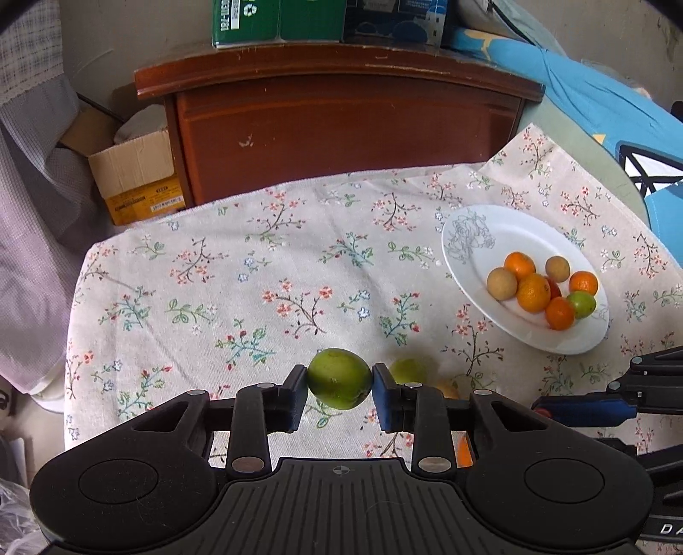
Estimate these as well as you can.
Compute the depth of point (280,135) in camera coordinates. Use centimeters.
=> I'd estimate 28.9 cm.
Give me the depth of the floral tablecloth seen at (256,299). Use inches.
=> The camera is 9.8 in from the floral tablecloth seen at (256,299).
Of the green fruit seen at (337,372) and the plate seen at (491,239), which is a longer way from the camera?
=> My answer is the plate.
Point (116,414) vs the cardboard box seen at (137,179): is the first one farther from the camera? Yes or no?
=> No.
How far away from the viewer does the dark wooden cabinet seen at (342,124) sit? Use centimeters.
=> 30.3 cm, roughly.
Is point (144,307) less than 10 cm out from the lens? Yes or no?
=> No.
